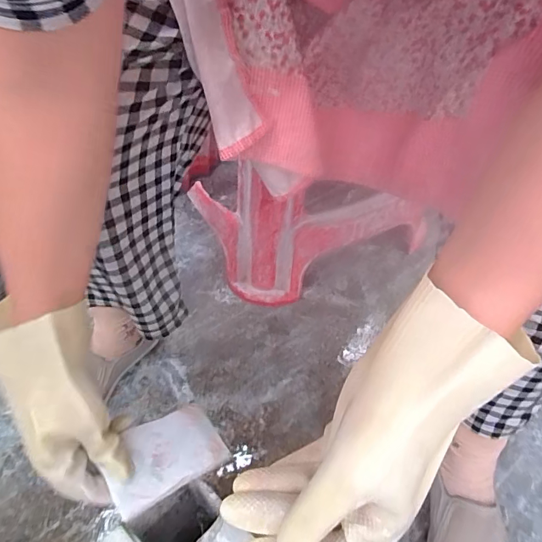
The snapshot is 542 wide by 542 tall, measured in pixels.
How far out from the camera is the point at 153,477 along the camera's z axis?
1.156 feet

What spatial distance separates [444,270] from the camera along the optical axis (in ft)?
0.748

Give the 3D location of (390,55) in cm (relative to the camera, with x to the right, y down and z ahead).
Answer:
(9.4, -17.0, 34.1)

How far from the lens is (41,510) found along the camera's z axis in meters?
0.507

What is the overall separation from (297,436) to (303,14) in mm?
484

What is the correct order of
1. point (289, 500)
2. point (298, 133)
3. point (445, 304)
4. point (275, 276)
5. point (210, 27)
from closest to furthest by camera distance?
point (445, 304)
point (289, 500)
point (210, 27)
point (298, 133)
point (275, 276)

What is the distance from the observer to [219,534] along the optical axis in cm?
35.0

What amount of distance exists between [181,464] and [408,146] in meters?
0.327

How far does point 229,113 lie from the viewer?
0.344m

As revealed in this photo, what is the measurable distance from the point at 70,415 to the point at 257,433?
1.025 feet

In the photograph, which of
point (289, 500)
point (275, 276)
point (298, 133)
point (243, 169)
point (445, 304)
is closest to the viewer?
point (445, 304)

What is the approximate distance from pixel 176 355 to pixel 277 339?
155 mm

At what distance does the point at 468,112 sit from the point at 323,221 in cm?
34.9

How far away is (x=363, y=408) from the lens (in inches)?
8.51

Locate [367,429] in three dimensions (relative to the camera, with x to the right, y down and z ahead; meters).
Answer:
(0.047, 0.077, 0.209)

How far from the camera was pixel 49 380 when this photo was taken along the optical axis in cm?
30.3

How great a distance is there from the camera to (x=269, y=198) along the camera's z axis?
0.591 meters

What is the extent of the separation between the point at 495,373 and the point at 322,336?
19.03 inches

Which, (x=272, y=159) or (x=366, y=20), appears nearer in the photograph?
(x=366, y=20)

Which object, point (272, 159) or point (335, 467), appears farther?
point (272, 159)

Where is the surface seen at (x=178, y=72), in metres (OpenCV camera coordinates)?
(-0.071, -0.153, 0.332)

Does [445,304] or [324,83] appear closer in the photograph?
[445,304]

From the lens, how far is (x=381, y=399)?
0.211 metres
